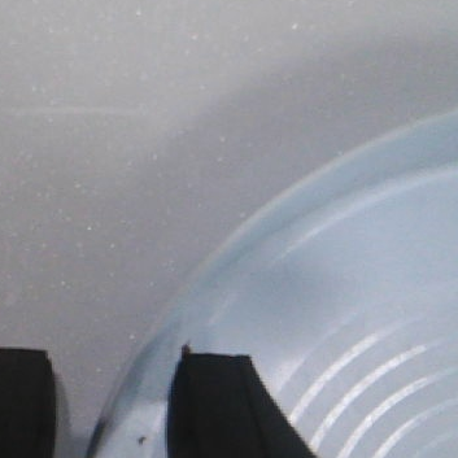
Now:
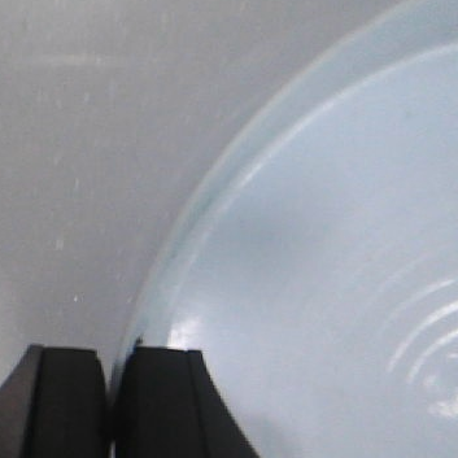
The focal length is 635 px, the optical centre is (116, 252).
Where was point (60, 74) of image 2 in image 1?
[76, 4]
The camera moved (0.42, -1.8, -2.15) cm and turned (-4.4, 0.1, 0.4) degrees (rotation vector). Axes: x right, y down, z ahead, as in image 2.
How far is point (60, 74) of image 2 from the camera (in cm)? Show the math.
Same point in image 1: (76, 4)
Lens distortion: small
With the camera's turn undone = (76, 4) rotated by (4.4, -0.1, -0.4) degrees = (72, -54)
Parallax in y = -54 - 74 = -128 px
Pixels from centre = -54 - 252 = -306 px
Depth = (focal length * move down - pixels from centre * move ahead) / parallax = (635 * (-1.8) - (-306) * (-2.15)) / (-128) = (-1143 - 657.9) / (-128) = -1800.9 / (-128) = 14.1 cm
